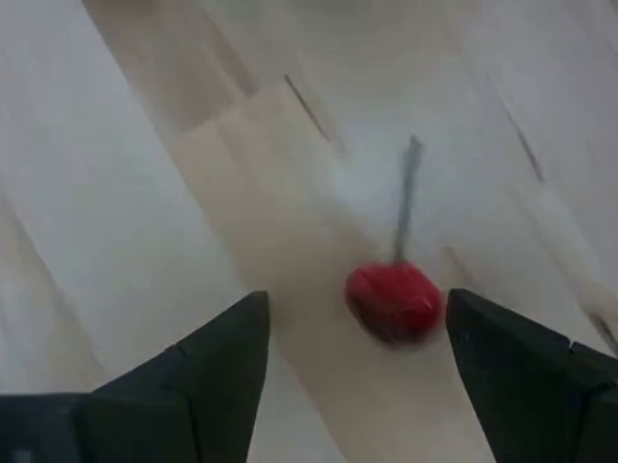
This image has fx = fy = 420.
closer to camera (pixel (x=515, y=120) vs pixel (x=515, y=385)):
Pixel (x=515, y=385).
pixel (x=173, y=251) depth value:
4.5 inches.
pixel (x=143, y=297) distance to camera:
4.5 inches.
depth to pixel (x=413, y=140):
4.5 inches.
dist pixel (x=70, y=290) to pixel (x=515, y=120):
5.2 inches.
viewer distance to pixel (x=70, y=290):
4.5 inches.
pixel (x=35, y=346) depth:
4.5 inches.
